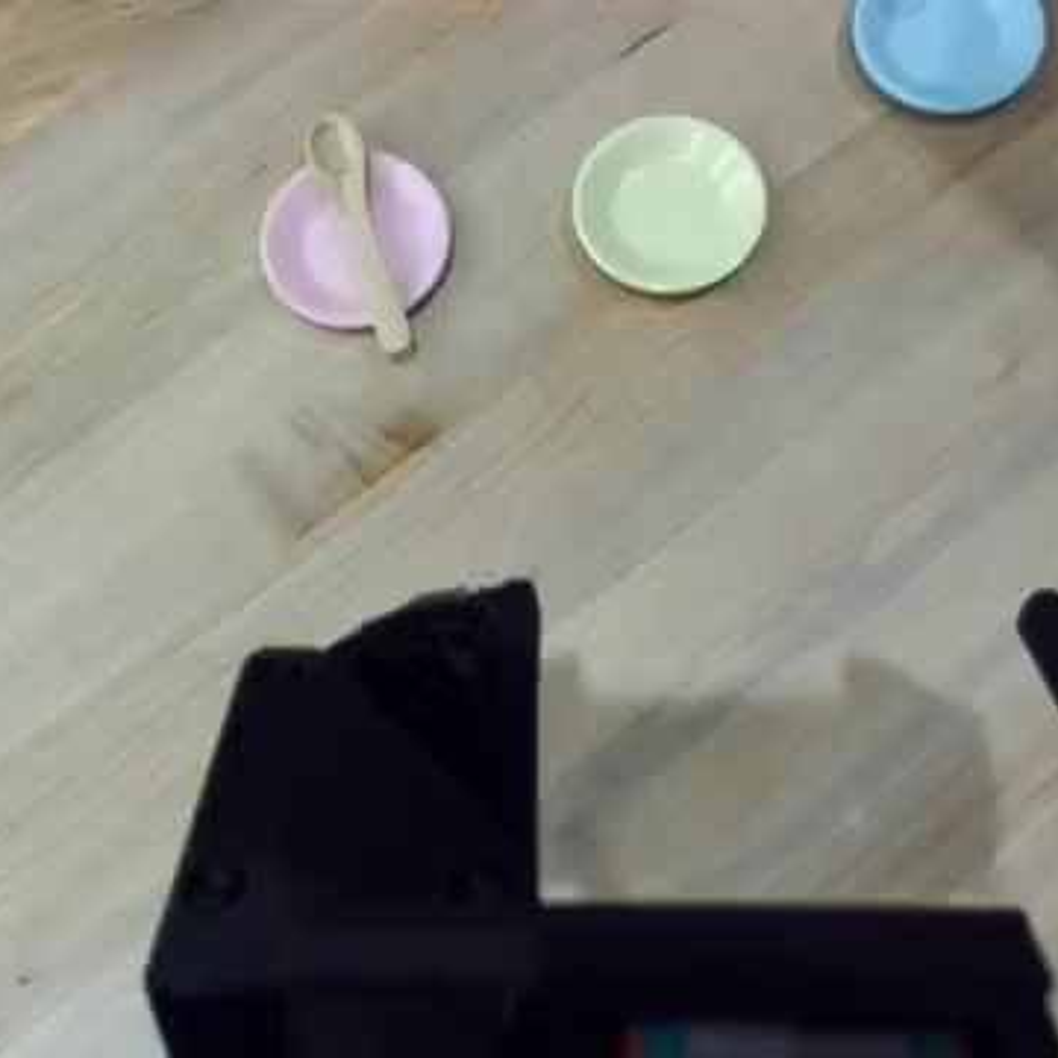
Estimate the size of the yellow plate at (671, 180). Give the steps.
Actual size ≈ 7.8 cm
Edges: (574, 205), (765, 205)
Apparent size = 765 - 574 = 191 px
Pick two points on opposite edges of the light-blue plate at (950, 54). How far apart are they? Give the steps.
Actual size ≈ 7.5 cm
Edges: (859, 57), (1041, 57)
Apparent size = 1041 - 859 = 182 px
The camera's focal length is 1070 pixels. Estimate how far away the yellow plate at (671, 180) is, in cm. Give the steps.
Depth = focal length × actual size / apparent size = 1070 × 7.8 / 191 = 43.7 cm
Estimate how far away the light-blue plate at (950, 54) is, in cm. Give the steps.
Depth = focal length × actual size / apparent size = 1070 × 7.5 / 182 = 44.1 cm
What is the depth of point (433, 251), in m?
0.44
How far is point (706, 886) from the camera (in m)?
0.39
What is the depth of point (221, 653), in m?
0.42
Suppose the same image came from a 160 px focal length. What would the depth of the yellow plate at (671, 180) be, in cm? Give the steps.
Depth = focal length × actual size / apparent size = 160 × 7.8 / 191 = 6.5 cm
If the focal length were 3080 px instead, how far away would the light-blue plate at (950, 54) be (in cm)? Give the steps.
Depth = focal length × actual size / apparent size = 3080 × 7.5 / 182 = 126.9 cm
